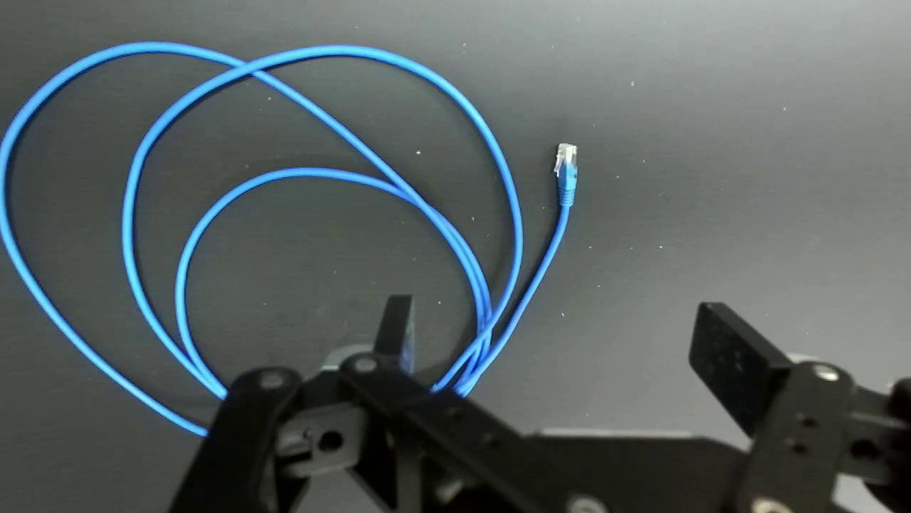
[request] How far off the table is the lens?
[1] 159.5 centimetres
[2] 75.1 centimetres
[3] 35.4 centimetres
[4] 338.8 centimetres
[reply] [3]
